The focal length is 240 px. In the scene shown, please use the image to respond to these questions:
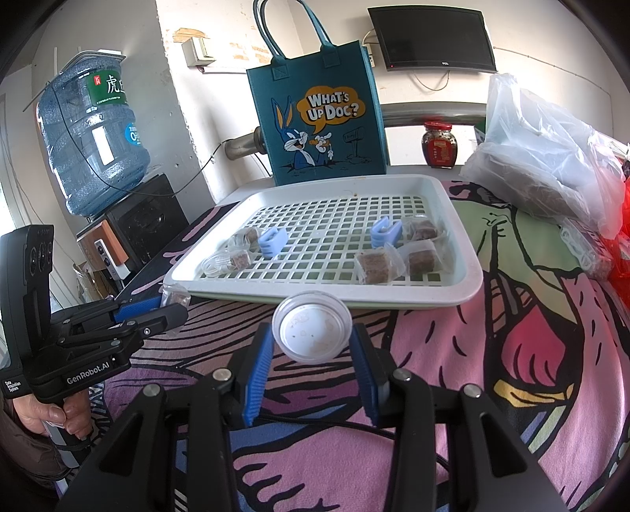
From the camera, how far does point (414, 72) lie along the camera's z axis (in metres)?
1.03

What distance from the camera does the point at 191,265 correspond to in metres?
0.28

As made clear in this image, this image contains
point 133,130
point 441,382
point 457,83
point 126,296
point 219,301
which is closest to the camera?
point 441,382

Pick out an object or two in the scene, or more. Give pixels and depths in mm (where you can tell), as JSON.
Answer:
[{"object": "blue water jug", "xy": [93, 138]}, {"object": "small round clear plastic cup", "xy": [311, 332]}, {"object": "patterned cloth", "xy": [512, 335], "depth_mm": 128}]

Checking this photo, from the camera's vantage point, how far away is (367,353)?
9.1 cm

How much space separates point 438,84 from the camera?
102.3cm

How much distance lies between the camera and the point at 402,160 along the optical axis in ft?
4.57

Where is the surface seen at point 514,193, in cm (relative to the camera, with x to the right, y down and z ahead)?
(28.7, -10.2, 24.2)

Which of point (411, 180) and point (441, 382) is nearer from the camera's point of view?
point (441, 382)

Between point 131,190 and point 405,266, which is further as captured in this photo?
point 131,190

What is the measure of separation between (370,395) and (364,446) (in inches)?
2.76

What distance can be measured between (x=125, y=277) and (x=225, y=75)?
64.4 centimetres

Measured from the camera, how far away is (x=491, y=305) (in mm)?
157

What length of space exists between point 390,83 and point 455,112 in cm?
108.4

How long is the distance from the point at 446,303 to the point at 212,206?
0.60 metres

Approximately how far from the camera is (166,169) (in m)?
0.54

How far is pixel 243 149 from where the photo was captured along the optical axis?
23.15 inches

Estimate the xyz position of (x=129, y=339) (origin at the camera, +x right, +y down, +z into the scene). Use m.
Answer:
(-0.117, 0.047, 0.117)
